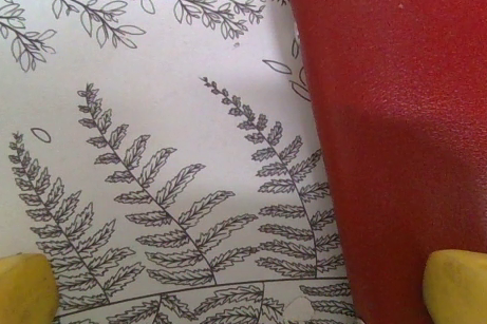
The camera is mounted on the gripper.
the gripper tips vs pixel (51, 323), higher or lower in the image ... higher
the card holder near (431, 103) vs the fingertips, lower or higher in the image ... higher
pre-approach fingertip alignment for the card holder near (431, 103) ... right: 4 centimeters and up: 3 centimeters
